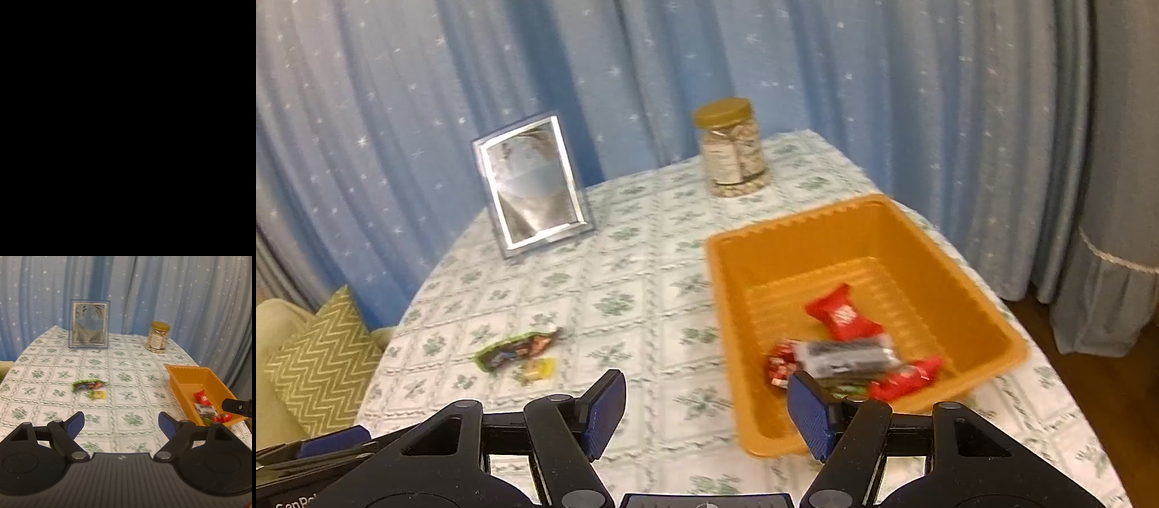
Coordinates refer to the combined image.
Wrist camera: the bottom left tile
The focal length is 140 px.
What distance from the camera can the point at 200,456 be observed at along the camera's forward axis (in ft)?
0.18

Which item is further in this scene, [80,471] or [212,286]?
[212,286]

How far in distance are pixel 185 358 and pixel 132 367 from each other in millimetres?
326

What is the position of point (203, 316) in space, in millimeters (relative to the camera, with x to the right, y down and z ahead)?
(584, -486, 892)

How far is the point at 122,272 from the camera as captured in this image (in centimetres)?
61.2

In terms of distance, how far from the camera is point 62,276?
0.60 meters

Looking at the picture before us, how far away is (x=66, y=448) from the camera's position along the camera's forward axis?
0.06 metres

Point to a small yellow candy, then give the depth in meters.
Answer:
[98,395], 0.397 meters

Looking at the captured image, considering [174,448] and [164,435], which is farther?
[164,435]

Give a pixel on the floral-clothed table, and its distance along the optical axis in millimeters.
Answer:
[125, 364], 561 millimeters

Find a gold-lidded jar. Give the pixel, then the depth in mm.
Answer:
(158, 337), 645 mm

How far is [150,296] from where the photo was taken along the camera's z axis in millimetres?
799

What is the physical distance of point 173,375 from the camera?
16.91 inches

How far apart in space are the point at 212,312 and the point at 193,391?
732 mm

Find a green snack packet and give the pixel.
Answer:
(86, 384)

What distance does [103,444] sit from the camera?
0.955 ft

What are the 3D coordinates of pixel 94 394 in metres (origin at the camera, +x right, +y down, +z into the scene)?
(-0.088, 0.035, 0.399)

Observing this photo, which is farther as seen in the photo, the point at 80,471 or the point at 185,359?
the point at 185,359

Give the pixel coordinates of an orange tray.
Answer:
[183,379]

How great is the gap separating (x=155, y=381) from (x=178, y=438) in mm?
431

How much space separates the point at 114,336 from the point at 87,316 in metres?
0.25

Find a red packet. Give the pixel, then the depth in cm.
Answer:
[202, 397], 41.7 cm

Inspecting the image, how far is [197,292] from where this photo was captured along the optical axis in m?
0.80
